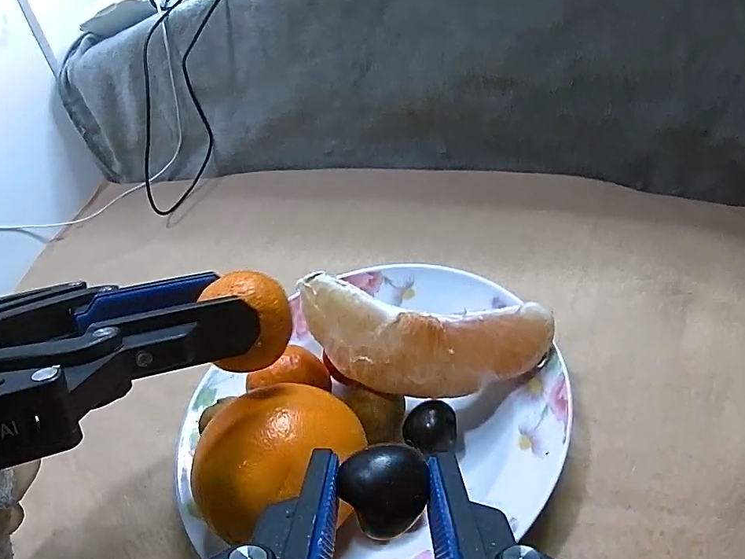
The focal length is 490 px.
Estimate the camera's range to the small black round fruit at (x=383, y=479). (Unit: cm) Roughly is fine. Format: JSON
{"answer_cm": 11}
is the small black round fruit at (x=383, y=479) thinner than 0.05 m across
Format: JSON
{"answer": true}
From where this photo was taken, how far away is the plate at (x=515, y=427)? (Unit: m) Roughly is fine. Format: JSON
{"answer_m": 0.19}
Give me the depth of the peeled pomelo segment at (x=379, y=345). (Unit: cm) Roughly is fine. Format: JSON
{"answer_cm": 20}
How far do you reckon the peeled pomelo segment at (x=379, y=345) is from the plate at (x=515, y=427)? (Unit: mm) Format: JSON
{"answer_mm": 64}
